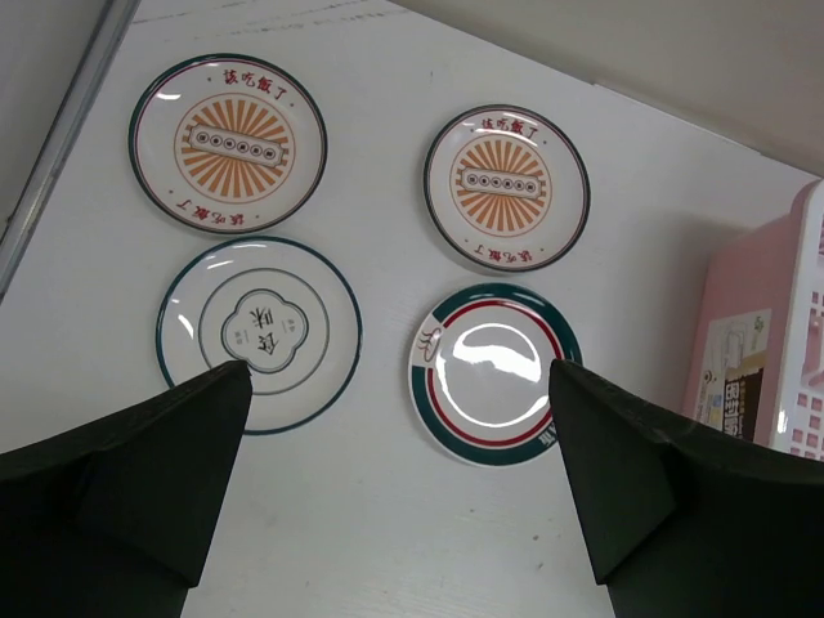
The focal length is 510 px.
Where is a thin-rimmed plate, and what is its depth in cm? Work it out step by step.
Position in the image: (262, 301)
Edge pixels: (176, 277), (348, 383)
Apparent size = sqrt((348 - 176)**2 + (383 - 277)**2) = 202 px
Real size ~ 18.3 cm
Distance = focal length * real size / apparent size = 510 * 18.3 / 202 = 46.2 cm
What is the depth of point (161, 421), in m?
0.099
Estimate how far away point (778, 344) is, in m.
0.410
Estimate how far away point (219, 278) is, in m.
0.463
